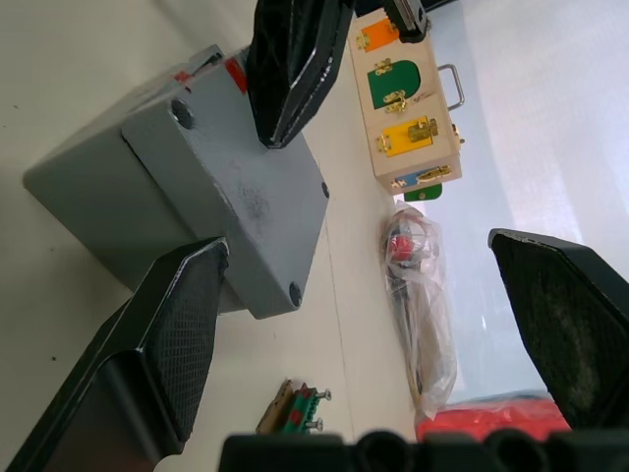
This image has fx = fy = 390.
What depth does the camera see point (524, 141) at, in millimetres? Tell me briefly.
From where the picture was taken, point (524, 141) is about 757 mm away.
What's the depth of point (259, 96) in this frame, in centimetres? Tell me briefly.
The range from the camera to point (259, 96) is 12.6 cm.
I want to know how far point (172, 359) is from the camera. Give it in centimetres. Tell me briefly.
The range from the camera to point (172, 359) is 6.6 cm.
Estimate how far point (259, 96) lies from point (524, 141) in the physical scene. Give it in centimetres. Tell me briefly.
A straight line from point (524, 141) to point (259, 96) would be 77.8 cm long.
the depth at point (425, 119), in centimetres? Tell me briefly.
From where the picture was taken, point (425, 119) is about 50.4 cm away.
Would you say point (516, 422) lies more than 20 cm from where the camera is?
yes
